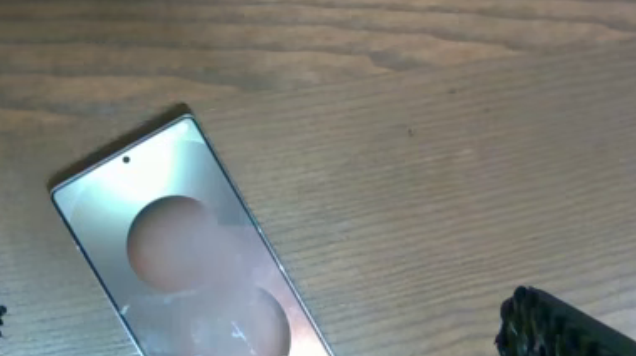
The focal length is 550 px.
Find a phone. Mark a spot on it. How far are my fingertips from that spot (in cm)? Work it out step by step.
Where the fingertips would meet: pixel (243, 319), depth ≈ 9.5 cm
Phone: pixel (168, 234), depth ≈ 25.6 cm
Forward = object depth − fingertip depth = 25.6 − 9.5 = 16.1 cm
Right of the fingertips ≈ -3.7 cm
Down from the fingertips ≈ 1.7 cm
Straight-line distance = √(forward² + right² + down²) = √(16.1² + (-3.7)² + 1.7²) = 16.6 cm
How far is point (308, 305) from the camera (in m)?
0.279
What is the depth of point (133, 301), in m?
0.251
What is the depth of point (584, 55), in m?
0.351
